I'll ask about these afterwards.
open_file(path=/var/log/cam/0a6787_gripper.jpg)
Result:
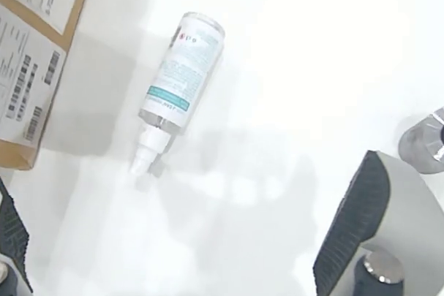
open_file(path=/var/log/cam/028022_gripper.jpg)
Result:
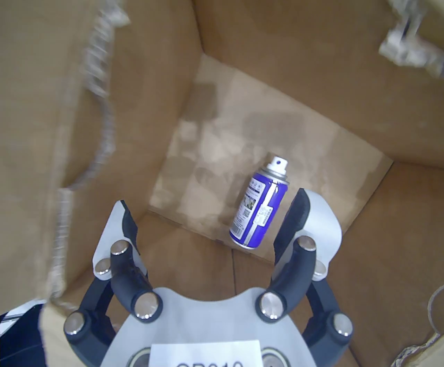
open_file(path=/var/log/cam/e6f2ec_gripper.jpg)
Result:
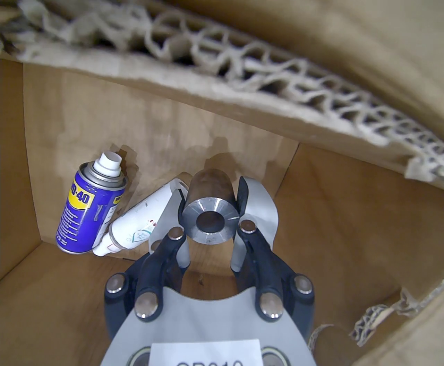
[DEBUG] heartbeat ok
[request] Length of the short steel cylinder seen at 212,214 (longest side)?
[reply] 0.052 meters
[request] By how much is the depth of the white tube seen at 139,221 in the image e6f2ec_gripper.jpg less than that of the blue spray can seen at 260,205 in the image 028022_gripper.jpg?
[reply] 0.028 meters
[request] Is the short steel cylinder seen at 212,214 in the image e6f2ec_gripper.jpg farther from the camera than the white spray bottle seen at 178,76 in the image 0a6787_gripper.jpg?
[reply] no
